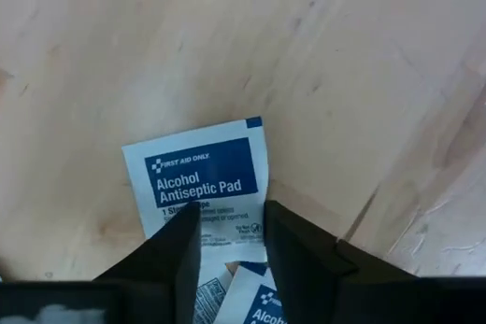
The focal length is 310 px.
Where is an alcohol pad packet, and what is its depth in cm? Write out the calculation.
Position in the image: (196, 182)
Edge pixels: (191, 130), (222, 273)
Size in the image = sqrt((222 - 191)^2 + (273 - 130)^2) = 146 px
Actual size: about 4.7 cm
Distance = focal length * actual size / size in the image = 310 * 4.7 / 146 = 10.0 cm
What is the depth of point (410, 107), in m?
0.09
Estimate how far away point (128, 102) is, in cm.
9.1
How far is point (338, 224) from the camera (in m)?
0.10
